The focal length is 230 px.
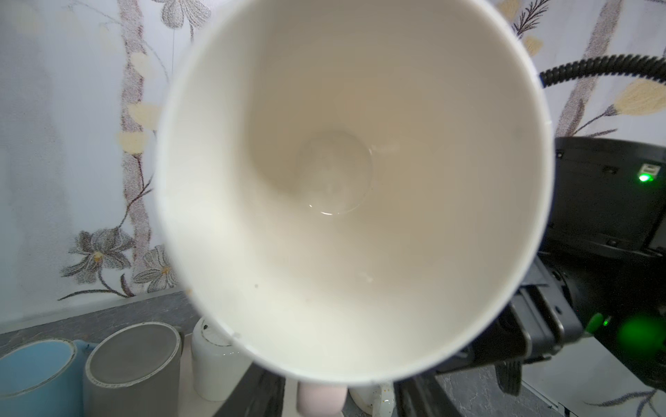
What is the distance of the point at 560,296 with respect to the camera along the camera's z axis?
0.092 m

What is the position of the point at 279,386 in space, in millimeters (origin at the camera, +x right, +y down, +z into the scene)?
(-20, 55, 75)

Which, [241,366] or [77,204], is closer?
[241,366]

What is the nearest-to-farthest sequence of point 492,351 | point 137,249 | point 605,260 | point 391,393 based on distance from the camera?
point 492,351 → point 605,260 → point 391,393 → point 137,249

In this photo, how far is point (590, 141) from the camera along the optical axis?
0.130 meters

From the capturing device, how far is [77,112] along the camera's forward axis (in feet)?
1.144

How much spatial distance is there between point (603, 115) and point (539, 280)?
2.036ft

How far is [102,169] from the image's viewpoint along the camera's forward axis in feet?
1.266

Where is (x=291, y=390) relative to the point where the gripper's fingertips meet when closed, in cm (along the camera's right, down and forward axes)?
(-7.5, 21.2, 26.1)

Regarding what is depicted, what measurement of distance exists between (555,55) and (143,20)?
80.4cm

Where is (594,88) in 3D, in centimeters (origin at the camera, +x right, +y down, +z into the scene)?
(52.1, -22.5, 47.7)

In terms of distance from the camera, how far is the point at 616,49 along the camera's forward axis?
1.495 ft

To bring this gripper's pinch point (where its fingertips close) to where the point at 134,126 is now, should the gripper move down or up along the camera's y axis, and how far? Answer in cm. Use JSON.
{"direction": "up", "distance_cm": 17.8}

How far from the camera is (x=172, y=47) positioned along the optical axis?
0.398 m

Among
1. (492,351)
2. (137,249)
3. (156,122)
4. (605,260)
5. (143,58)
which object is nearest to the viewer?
(492,351)

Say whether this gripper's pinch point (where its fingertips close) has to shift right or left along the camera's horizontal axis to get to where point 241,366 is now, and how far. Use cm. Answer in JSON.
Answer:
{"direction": "left", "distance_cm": 13.3}

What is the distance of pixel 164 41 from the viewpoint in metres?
0.389

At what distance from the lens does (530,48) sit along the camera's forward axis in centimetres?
54.4

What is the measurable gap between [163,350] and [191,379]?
0.431 feet

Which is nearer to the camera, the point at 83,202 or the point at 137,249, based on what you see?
the point at 83,202

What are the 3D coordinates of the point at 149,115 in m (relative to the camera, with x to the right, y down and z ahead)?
(-0.334, -0.147, 0.405)

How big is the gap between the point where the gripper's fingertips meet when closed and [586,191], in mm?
153

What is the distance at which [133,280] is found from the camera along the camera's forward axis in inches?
18.16

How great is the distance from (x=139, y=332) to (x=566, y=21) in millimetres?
910

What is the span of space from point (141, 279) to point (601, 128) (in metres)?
0.982

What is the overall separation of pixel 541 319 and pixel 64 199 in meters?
0.586

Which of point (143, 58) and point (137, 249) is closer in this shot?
point (143, 58)
